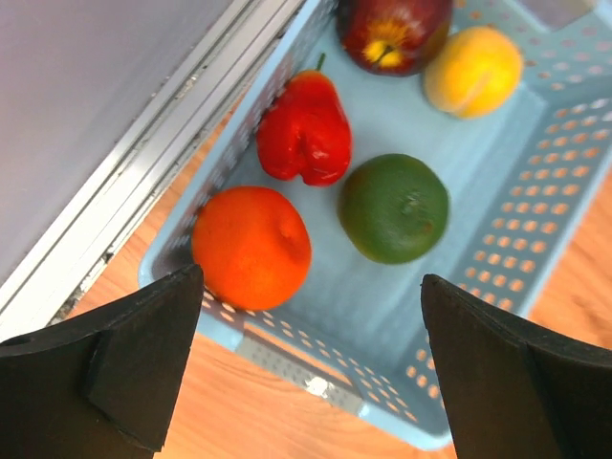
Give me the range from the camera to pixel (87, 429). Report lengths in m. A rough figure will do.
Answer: about 0.08 m
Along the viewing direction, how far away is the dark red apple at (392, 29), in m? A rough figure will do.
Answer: about 0.23 m
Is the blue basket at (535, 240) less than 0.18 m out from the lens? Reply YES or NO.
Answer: NO
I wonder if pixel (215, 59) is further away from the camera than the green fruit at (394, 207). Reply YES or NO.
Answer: YES
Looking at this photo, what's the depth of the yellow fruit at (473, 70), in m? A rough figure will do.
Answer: about 0.25 m
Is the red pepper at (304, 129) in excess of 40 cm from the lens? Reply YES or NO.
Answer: NO
